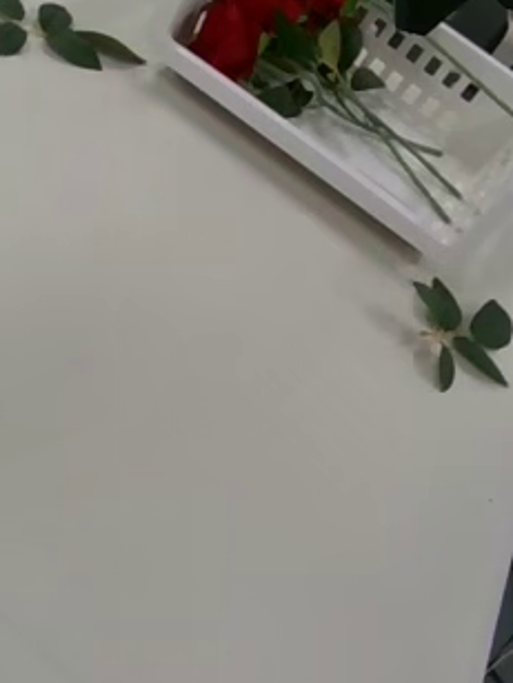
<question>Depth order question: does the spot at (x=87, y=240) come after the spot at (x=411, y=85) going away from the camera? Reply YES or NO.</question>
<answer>NO.</answer>
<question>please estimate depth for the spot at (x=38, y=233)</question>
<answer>23.7 in.</answer>
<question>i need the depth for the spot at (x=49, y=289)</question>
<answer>22.7 in.</answer>
